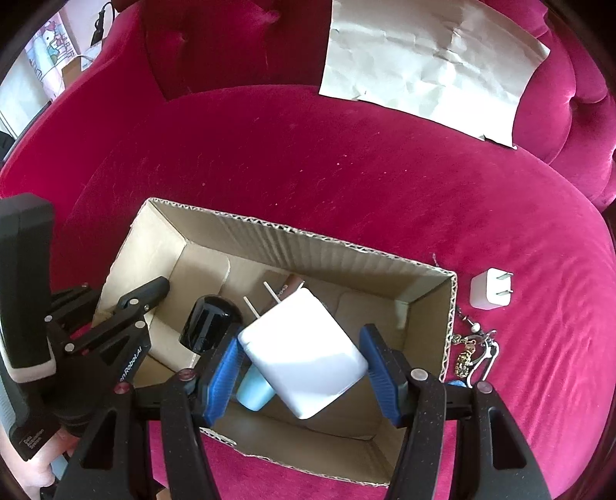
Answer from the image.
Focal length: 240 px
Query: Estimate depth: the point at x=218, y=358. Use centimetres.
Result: 8.4
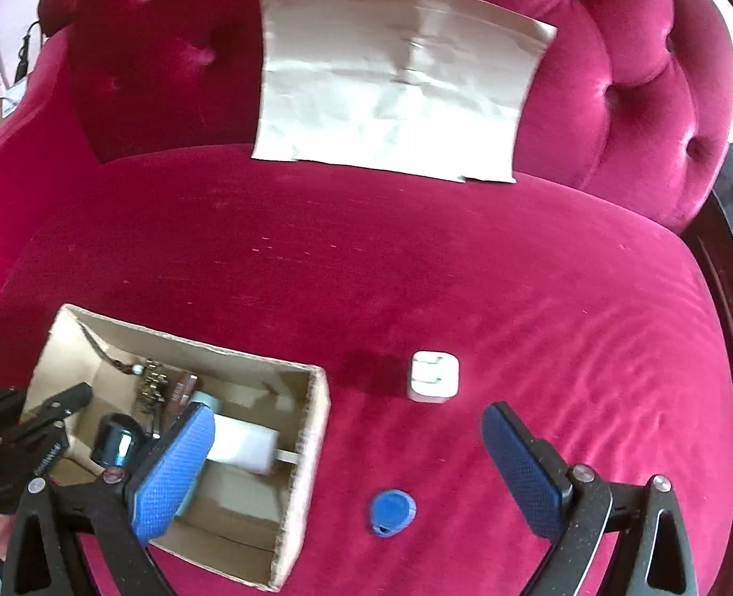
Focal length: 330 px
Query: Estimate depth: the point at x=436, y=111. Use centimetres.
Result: 32.1
